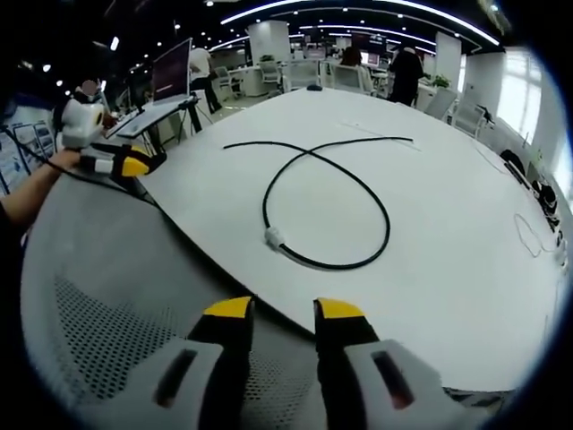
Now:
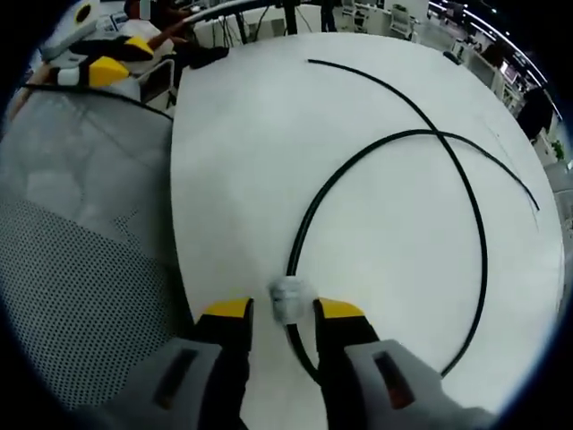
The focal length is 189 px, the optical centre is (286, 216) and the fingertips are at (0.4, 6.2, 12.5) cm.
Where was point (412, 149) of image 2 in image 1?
[296, 168]
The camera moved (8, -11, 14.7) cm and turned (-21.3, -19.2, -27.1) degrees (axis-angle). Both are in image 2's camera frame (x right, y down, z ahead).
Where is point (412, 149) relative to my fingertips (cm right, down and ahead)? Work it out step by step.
Match in image 1: (296, 168)
Lens distortion: too large to triangulate
Depth ≈ 16.1 cm
Right of the camera ≈ 13.5 cm
Down from the camera ≈ -7.3 cm
Offset = (right, down, depth) - fingertips = (13.5, -7.3, 16.1) - (0.4, 6.2, 12.5) = (13.1, -13.5, 3.6) cm
Is that point where the fingertips would close? no
